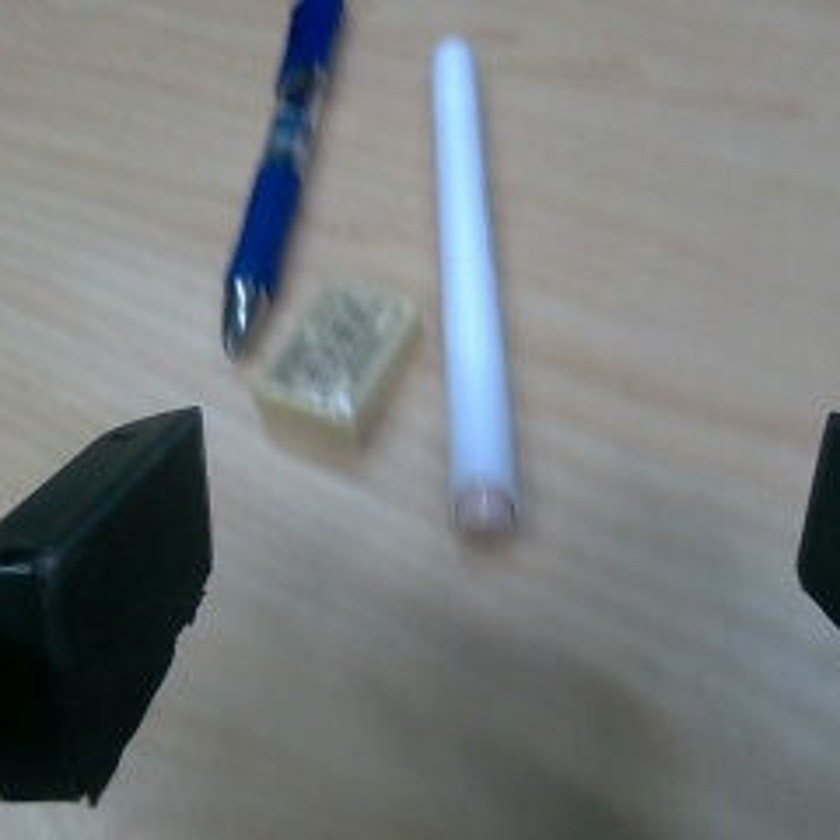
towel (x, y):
not in view
longest extent of the small pale eraser (meters):
0.035
white stick-like pen position in the image:
[474, 278]
blue pen position in the image:
[285, 166]
